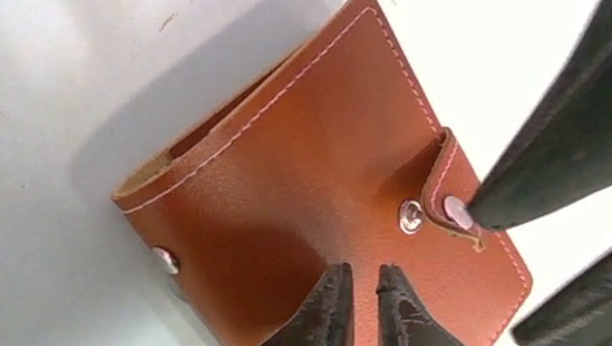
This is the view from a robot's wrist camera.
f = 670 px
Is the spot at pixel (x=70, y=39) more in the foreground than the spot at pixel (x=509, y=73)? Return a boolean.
true
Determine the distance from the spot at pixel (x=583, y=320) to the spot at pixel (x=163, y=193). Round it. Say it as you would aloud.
eight centimetres
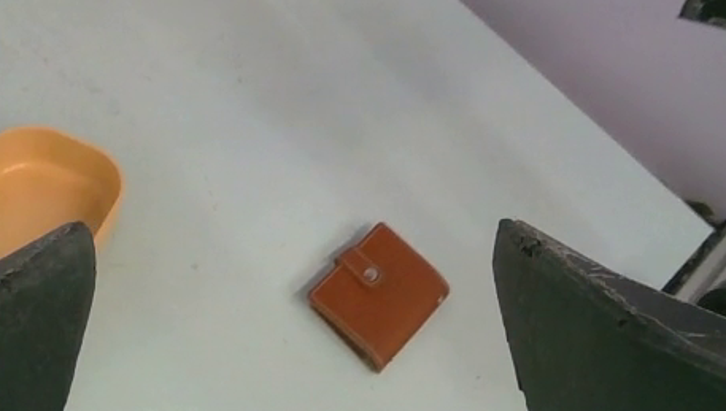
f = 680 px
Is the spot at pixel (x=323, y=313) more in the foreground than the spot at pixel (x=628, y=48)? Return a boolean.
true
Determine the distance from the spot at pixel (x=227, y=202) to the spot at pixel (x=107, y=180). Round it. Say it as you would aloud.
ten centimetres
